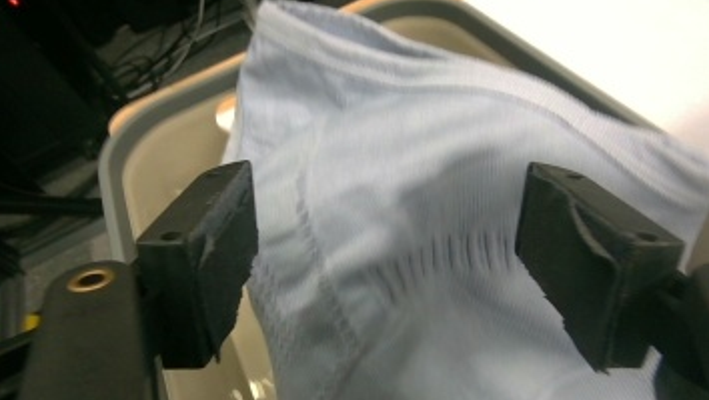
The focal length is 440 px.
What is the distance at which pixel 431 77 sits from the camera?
0.471ft

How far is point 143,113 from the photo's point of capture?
0.216 metres

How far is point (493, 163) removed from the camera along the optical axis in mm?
133

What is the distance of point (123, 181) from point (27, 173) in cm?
133.0

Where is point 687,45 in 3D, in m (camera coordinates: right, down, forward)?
(0.236, -0.110, 0.305)

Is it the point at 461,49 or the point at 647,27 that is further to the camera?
the point at 647,27

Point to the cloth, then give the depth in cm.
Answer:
(415, 199), 13.3 cm

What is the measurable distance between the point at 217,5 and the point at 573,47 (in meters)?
1.729

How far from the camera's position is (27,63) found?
44.25 inches

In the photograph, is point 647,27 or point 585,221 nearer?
point 585,221

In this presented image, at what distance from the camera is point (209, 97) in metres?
0.226

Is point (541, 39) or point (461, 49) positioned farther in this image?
point (541, 39)

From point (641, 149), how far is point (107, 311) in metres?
0.141

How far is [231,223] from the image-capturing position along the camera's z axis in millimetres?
89

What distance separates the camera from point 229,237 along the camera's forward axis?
0.088 metres

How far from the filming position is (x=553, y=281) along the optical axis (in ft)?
0.306

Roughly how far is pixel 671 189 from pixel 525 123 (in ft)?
0.152

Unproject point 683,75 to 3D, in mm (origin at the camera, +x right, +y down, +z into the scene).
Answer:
(221, -84, 289)
